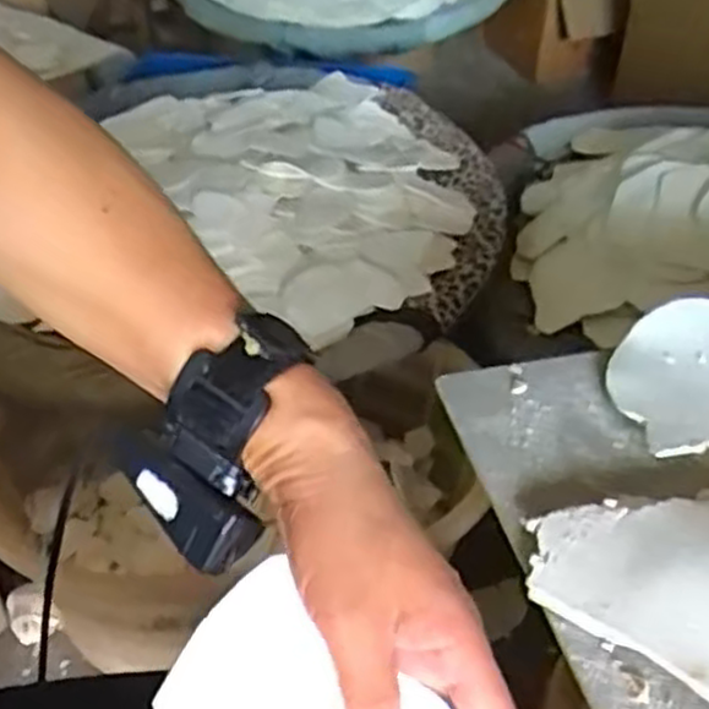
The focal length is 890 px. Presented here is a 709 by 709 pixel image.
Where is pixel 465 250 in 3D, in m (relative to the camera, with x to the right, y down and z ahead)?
(0.144, -0.134, 1.216)

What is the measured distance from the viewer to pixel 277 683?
0.325 m

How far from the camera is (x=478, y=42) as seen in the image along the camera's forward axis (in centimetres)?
280.6

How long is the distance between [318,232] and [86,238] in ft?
2.950

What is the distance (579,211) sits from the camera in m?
1.239

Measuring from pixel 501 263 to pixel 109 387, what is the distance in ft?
1.765

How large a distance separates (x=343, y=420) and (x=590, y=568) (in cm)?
19.5

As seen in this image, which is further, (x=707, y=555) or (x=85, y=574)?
(x=85, y=574)

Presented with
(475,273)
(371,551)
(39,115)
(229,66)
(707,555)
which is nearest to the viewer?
(371,551)

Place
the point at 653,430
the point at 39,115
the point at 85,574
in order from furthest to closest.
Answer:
the point at 85,574 → the point at 653,430 → the point at 39,115

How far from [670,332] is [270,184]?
0.795 metres

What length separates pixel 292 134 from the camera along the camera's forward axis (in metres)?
1.492

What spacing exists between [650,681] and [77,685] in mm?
286

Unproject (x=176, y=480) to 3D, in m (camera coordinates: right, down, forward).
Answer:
(-0.072, 0.051, 0.352)

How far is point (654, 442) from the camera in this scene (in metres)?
0.535

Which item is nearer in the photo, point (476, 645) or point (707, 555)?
point (476, 645)

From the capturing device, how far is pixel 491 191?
1338 millimetres

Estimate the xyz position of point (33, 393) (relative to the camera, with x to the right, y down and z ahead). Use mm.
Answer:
(-388, 47, 1045)

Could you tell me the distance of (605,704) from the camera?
0.413 meters

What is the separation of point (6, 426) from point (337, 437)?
84.5 centimetres

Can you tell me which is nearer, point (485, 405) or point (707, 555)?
point (707, 555)

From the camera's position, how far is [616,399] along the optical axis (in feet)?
1.851

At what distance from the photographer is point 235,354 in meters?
0.322
